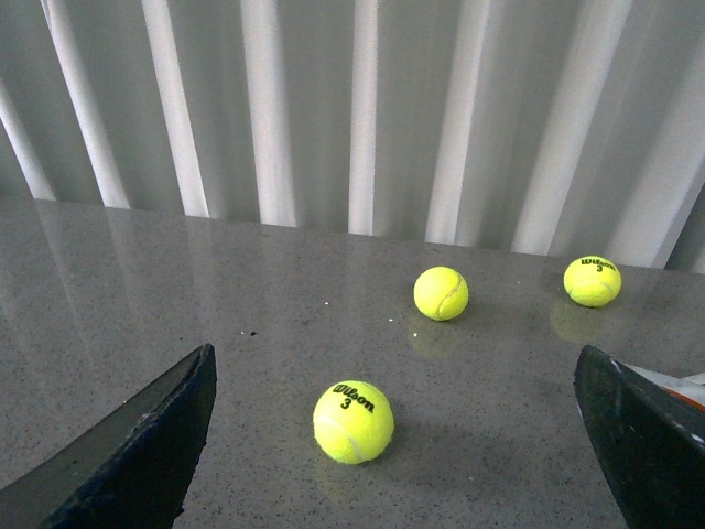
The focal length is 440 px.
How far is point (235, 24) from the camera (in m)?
0.620
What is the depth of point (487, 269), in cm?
67.7
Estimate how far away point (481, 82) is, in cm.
58.9
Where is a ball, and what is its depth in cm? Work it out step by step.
Position in the image: (354, 419)
Endpoints: (353, 380), (353, 463)
Apparent span = 463 − 380 = 83 px
Physical span ≈ 6.6 cm
Distance from the camera = focal length × physical span / apparent span = 440 × 6.6 / 83 = 35.0 cm
